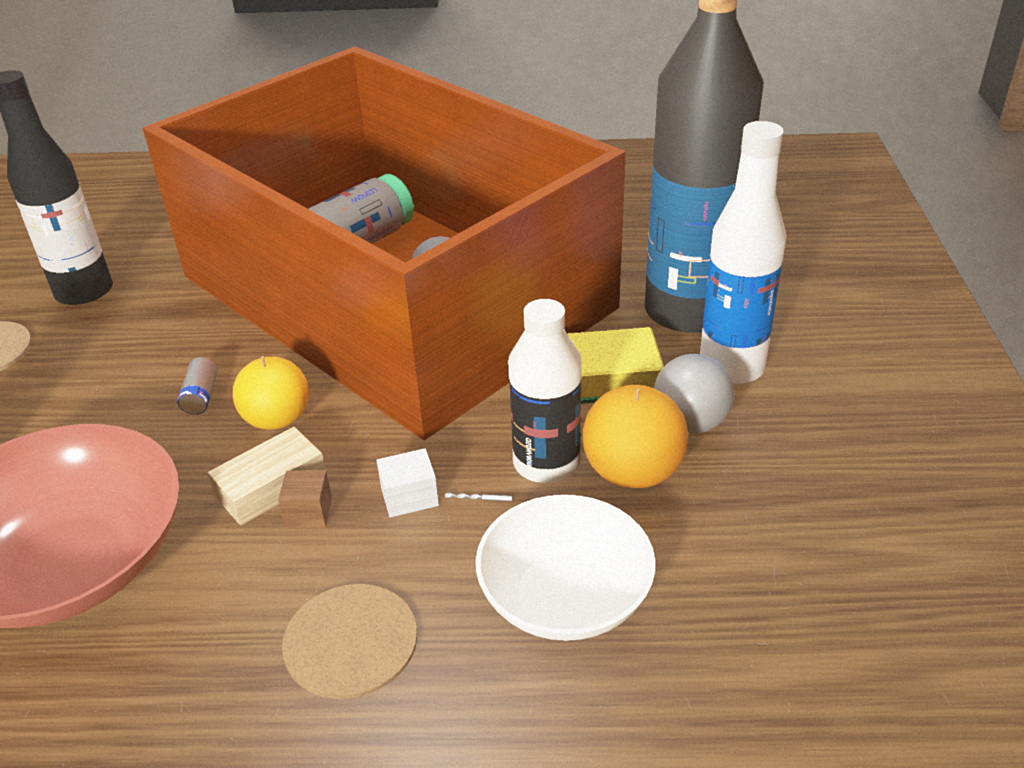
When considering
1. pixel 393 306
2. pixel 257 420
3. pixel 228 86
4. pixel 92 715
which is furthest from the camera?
pixel 228 86

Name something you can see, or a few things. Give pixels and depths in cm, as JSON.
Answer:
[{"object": "bowl", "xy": [565, 566], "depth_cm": 75.2}, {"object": "bottle", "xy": [545, 396], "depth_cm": 76.6}]

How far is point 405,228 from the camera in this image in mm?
1133

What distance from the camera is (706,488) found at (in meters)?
0.81

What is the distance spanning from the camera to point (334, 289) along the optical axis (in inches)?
33.49

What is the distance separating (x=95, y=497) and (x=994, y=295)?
2.13 metres

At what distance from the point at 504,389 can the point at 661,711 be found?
1.134 feet

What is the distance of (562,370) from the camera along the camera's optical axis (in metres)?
0.76

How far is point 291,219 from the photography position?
0.84 m

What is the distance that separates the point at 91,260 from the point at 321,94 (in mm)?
295

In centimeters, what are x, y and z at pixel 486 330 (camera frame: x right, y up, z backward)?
(-2.2, 4.5, -86.4)

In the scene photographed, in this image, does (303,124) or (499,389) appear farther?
(303,124)

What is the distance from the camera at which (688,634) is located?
27.83 inches

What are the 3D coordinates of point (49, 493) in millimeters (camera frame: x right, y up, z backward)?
(-371, -88, -815)

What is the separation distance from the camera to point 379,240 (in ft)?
3.66

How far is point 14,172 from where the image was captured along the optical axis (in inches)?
37.59

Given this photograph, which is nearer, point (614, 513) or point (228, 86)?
point (614, 513)

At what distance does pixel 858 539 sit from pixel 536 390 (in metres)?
0.27
